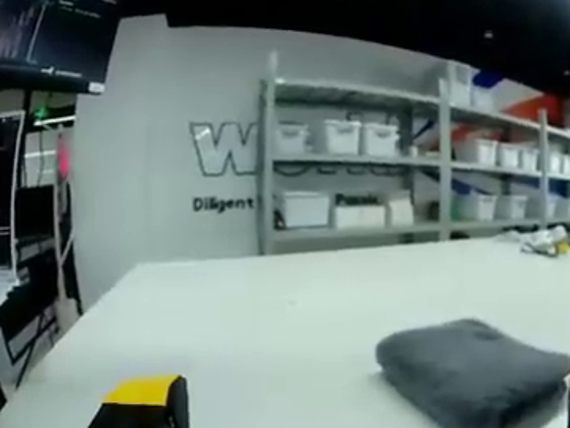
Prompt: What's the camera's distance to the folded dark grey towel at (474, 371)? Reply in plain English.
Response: 1ft.

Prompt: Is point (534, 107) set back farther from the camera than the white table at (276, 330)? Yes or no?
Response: Yes.

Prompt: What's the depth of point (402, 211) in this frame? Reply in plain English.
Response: 10ft, roughly.

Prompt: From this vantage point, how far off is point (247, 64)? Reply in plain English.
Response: I'd say 10ft.

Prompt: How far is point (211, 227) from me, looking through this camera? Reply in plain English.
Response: Its depth is about 10ft.

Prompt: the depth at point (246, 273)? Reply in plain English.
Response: It's 3ft away.

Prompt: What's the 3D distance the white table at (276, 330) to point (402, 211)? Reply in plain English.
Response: Best guess: 9ft.

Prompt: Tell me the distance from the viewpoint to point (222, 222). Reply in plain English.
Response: Point (222, 222) sits about 10ft away.

